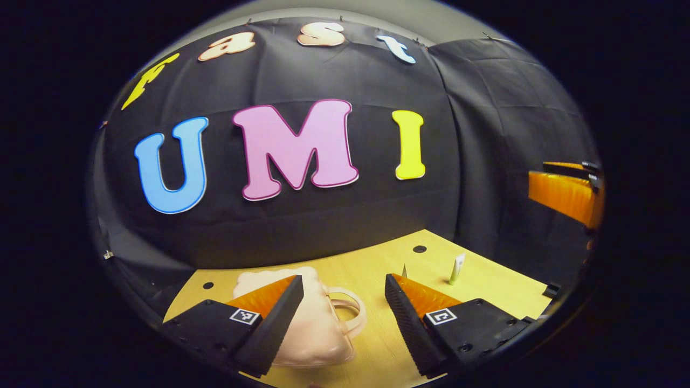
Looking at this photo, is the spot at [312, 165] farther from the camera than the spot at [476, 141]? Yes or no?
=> No
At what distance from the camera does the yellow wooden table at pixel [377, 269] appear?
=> Approx. 53.7 cm
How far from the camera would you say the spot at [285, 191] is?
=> Approx. 49.0 cm
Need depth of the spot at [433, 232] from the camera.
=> Approx. 75.4 cm
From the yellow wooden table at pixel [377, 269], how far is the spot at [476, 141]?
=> Approx. 80.8 cm
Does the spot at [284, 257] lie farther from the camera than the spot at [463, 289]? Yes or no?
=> Yes
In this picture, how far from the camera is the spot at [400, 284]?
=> Approx. 11.2 cm
